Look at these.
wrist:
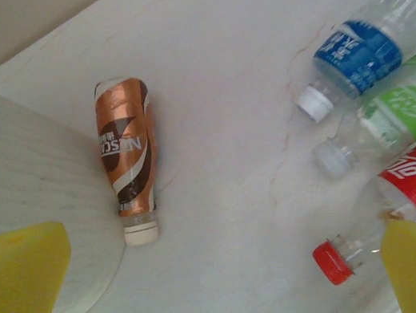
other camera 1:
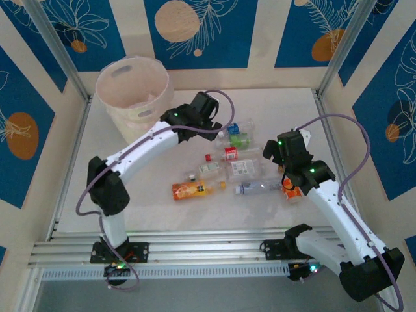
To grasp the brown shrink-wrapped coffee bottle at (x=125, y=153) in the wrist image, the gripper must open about 5.3 centimeters.
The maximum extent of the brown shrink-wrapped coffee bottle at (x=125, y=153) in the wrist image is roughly 16.3 centimeters.
